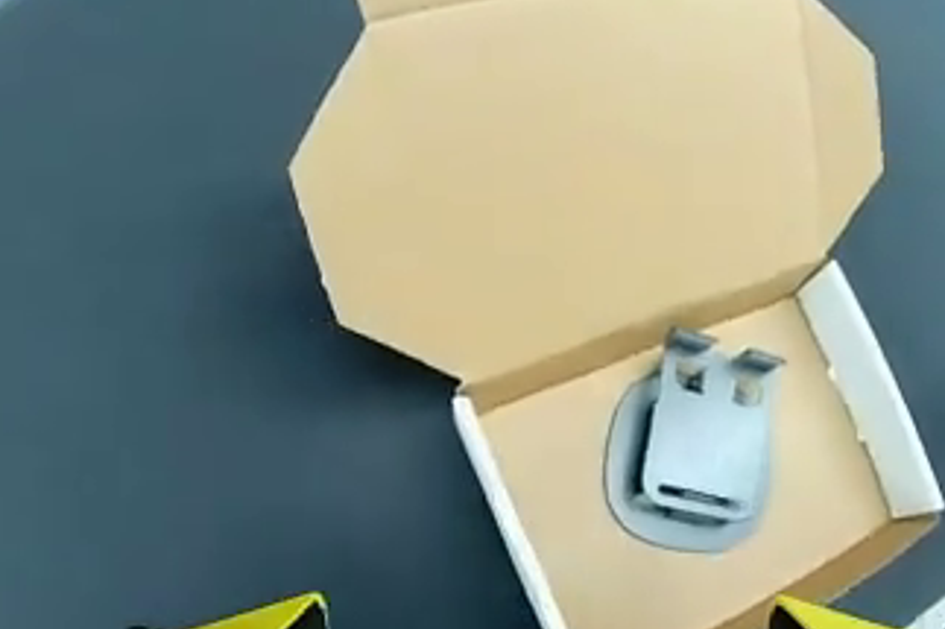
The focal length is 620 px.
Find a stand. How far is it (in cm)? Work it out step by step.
Pixel: (706, 454)
Edges: (676, 551), (706, 337)
Size in the image = sqrt((706 - 676)**2 + (551 - 337)**2) = 216 px
True size ~ 9.8 cm
Depth = focal length * true size / size in the image = 620 * 9.8 / 216 = 28.1 cm
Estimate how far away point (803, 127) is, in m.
0.240
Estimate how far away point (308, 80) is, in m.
0.311
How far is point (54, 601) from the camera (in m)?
0.222
